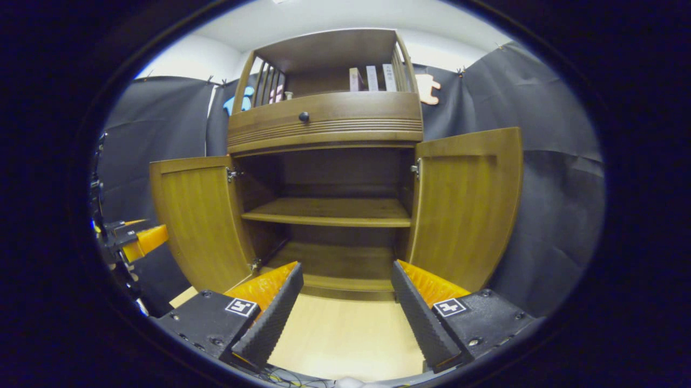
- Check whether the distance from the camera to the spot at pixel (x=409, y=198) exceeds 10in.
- yep
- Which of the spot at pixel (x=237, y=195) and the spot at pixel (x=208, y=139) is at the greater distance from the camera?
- the spot at pixel (x=208, y=139)
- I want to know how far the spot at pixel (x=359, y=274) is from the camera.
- 21in
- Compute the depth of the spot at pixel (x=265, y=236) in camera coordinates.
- 24in
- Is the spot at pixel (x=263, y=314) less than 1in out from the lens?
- nope
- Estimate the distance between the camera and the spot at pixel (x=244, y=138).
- 15in
